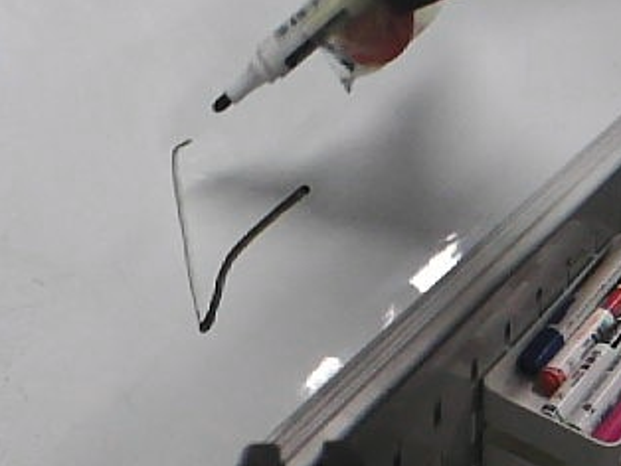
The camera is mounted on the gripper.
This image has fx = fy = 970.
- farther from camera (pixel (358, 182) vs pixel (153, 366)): Pixel (358, 182).
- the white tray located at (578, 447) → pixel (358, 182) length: 23.6 cm.
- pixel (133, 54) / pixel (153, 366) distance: 12.1 cm.
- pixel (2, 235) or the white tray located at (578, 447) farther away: The white tray located at (578, 447).
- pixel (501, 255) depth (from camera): 42.5 cm.
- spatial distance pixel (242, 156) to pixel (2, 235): 10.0 cm.
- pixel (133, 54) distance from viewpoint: 36.5 cm.
